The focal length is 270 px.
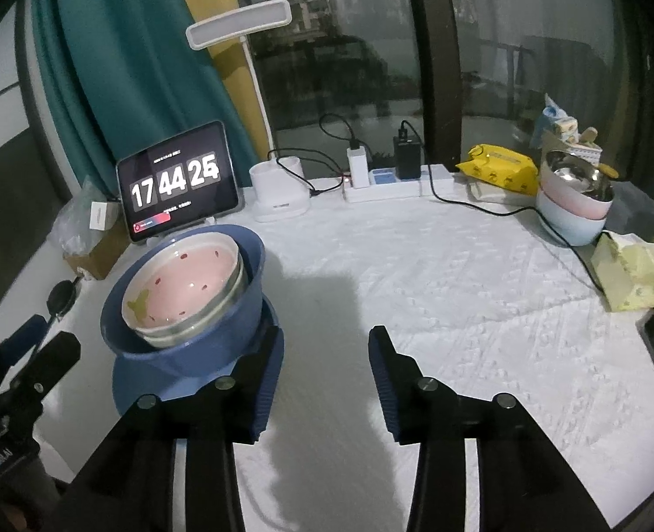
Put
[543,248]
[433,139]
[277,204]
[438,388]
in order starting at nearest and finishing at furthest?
[438,388] < [543,248] < [277,204] < [433,139]

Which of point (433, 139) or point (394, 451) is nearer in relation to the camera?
point (394, 451)

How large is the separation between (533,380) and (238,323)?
254 mm

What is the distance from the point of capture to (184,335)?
0.167m

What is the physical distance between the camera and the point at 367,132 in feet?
1.858

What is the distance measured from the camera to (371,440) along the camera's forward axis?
0.578 feet

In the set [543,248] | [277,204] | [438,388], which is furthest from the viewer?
[277,204]

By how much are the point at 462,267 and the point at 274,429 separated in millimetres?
263

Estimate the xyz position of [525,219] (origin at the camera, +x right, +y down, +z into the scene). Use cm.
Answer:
(30.3, -6.9, 32.5)

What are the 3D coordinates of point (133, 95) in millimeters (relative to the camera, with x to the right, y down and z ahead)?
(-381, -332, 344)

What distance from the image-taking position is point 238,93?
37.5 cm

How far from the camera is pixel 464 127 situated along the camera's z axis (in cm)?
50.8

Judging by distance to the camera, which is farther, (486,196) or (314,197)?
(314,197)

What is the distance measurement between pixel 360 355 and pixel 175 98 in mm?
549

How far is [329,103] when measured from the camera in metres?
0.520

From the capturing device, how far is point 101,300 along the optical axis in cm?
34.8

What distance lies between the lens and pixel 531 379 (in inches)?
6.84

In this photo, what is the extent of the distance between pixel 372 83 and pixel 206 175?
393mm

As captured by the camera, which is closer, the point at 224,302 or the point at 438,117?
the point at 224,302

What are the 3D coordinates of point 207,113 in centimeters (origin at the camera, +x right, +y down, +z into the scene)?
(-21.9, -27.8, 40.0)

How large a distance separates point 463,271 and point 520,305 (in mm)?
81

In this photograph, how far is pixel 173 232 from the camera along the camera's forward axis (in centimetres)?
45.5

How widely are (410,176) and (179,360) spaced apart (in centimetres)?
40.5
